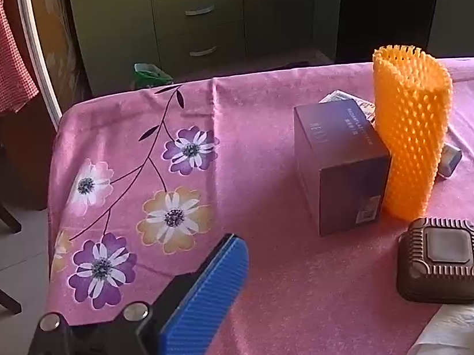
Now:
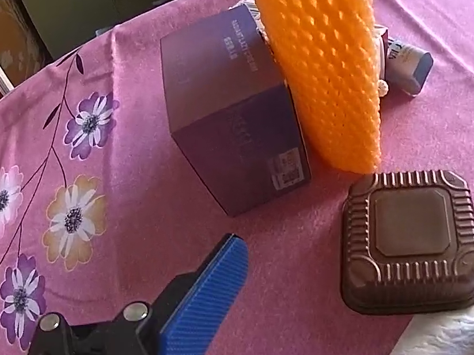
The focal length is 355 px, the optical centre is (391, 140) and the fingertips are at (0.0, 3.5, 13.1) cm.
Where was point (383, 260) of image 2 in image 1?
[431, 263]
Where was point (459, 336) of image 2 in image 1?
[470, 319]
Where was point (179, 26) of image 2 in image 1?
[274, 95]
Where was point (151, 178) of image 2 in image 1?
[255, 200]
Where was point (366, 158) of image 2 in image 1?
[418, 210]
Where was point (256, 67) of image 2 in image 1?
[371, 142]
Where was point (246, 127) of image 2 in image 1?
[355, 178]
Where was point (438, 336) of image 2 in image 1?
[457, 317]
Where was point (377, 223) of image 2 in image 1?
[428, 243]
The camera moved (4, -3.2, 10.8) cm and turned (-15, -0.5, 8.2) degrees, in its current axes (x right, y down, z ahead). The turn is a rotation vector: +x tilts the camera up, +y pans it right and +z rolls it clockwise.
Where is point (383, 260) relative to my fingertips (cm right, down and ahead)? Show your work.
Same point in image 1: (431, 263)
Lens distortion: small
With the camera's turn undone = (431, 263) rotated by (15, 0.5, -8.2) degrees = (442, 159)
Shift in y = 159 - 260 = -101 px
Pixels from centre = 159 - 140 = 19 px
Depth = (focal length * move down - pixels from centre * move ahead) / shift = (355 * (-3.2) - 19 * 10.8) / (-101) = (-1136 - 205.2) / (-101) = -1341.2 / (-101) = 13.3 cm
Right of the camera: about -0.3 cm
Down from the camera: about 4.7 cm
From the fingertips = (right, down, depth) - fingertips = (-0.3, 4.7, 13.3) - (0.0, 3.5, 13.1) = (-0.3, 1.2, 0.2) cm
If I closed now, would that point be between the fingertips? maybe
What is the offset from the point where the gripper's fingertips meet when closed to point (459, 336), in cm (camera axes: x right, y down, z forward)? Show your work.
Same point in image 1: (470, 319)
Lens distortion: significant, but it mostly cancels in the depth
With the camera's turn undone = (470, 319) rotated by (15, 0.5, -8.2) degrees = (483, 203)
Shift in y = 203 - 336 = -133 px
Pixels from centre = 203 - 140 = 63 px
Depth = (focal length * move down - pixels from centre * move ahead) / shift = (355 * (-3.2) - 63 * 10.8) / (-133) = (-1136 - 680.4) / (-133) = -1816.4 / (-133) = 13.7 cm
Right of the camera: about 3.0 cm
Down from the camera: about 8.7 cm
From the fingertips = (right, down, depth) - fingertips = (3.0, 8.7, 13.7) - (0.0, 3.5, 13.1) = (3.0, 5.2, 0.6) cm
If I closed now, would that point be between the fingertips? no
